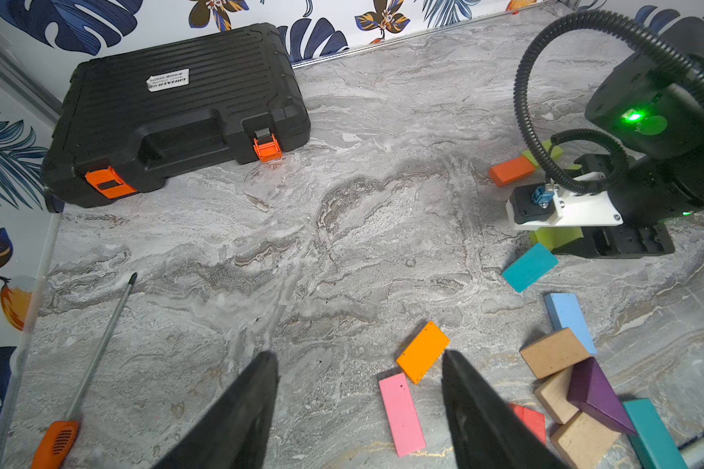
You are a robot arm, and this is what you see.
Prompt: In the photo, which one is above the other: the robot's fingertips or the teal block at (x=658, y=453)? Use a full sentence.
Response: The robot's fingertips appear above the teal block at (x=658, y=453) in the photo.

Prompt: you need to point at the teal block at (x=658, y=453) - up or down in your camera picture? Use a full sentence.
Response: Aiming the end effector at the teal block at (x=658, y=453) requires, in the camera image, a move down.

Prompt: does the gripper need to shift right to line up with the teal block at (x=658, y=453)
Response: Yep.

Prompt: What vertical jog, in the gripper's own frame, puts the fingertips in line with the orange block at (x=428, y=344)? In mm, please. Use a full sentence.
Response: The up/down offset of the orange block at (x=428, y=344) from the tool axis, in the gripper frame, is 168 millimetres down.

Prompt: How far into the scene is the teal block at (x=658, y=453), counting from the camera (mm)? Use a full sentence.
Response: The range from the camera to the teal block at (x=658, y=453) is 244 millimetres.

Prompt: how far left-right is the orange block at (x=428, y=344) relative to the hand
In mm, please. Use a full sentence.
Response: The lateral shift required before the jaws line up with the orange block at (x=428, y=344) is 76 millimetres right.

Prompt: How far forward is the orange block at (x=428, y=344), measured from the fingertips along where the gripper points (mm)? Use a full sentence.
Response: Measured along the approach axis, the fingertips are short of the orange block at (x=428, y=344) by 142 millimetres.

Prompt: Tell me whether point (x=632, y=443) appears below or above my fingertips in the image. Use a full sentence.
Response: In the image, point (x=632, y=443) is below the fingertips.

